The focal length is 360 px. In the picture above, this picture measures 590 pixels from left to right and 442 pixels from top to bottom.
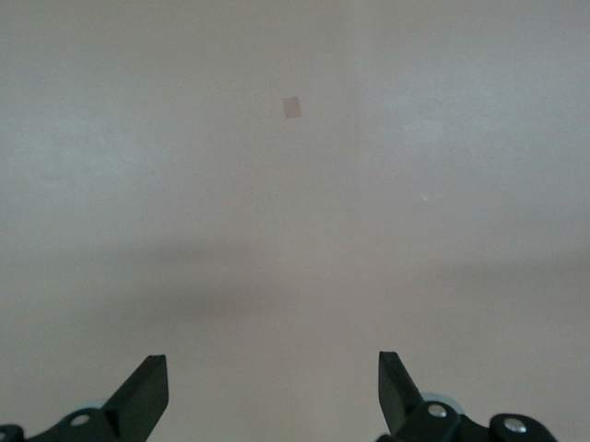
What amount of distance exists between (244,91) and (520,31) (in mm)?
405

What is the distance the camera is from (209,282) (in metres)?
0.572

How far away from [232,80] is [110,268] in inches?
13.89

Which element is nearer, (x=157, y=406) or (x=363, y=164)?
(x=157, y=406)

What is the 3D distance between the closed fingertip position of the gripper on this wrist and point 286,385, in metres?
0.480

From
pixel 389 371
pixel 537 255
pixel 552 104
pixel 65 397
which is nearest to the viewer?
pixel 389 371

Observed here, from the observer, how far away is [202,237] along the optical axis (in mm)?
561

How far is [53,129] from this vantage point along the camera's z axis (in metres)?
0.538

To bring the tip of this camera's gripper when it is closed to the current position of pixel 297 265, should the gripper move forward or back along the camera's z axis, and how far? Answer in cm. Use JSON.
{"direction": "forward", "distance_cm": 40.1}

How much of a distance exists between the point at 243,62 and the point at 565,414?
0.772 m

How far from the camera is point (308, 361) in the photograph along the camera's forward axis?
59.0 cm

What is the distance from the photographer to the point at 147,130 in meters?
0.537

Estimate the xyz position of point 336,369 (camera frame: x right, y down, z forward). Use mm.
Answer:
(63, 240, 591)

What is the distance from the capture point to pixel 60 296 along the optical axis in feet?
1.899

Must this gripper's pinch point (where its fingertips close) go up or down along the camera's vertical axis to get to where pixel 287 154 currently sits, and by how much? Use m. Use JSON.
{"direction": "up", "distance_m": 0.169}

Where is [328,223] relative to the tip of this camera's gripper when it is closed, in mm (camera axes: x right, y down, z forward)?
(58, -65, 390)

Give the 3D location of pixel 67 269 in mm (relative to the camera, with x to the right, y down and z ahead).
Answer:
(-371, 72, 572)

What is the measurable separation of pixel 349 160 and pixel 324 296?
21.8 cm

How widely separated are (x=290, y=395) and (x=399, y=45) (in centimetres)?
57.6

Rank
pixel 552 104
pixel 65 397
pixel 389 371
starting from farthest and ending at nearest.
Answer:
1. pixel 65 397
2. pixel 552 104
3. pixel 389 371

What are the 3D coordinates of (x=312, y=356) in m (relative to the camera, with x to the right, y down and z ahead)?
(0.025, 0.218, 0.589)

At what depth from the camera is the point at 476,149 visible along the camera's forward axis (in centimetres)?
53.3

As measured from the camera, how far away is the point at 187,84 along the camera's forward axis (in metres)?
0.525

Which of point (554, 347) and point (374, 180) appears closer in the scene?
point (374, 180)

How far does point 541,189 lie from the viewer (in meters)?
0.540

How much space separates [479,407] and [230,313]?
17.61 inches
